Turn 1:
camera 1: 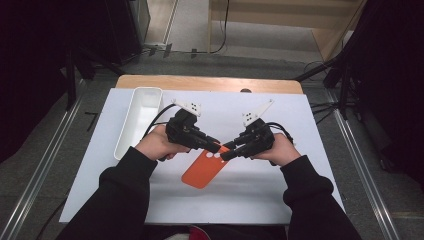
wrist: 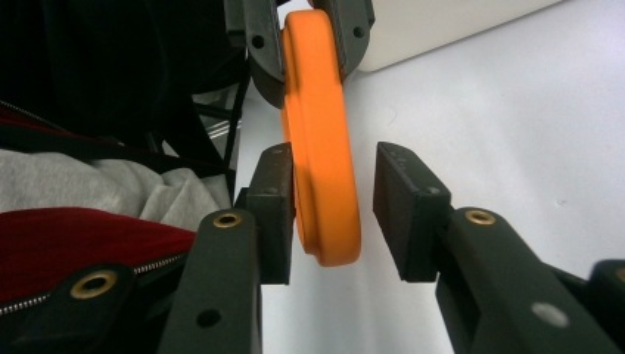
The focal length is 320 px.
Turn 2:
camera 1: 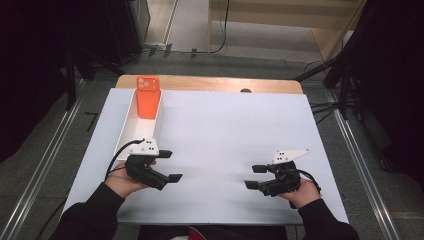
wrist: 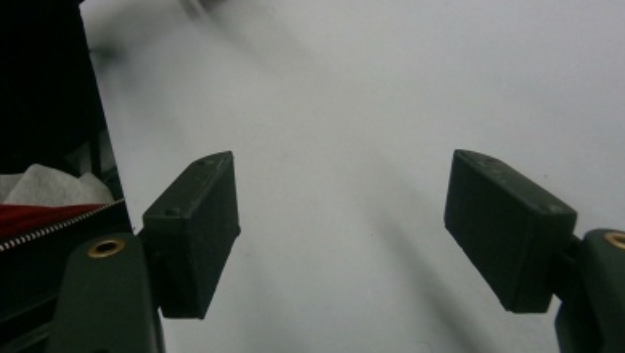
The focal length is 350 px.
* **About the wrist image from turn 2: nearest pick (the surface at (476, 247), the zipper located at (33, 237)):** the surface at (476, 247)
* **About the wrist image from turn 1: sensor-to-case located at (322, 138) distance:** 128 millimeters
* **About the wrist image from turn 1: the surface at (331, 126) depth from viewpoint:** 130 millimeters
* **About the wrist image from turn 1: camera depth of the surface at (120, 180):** 313 millimeters
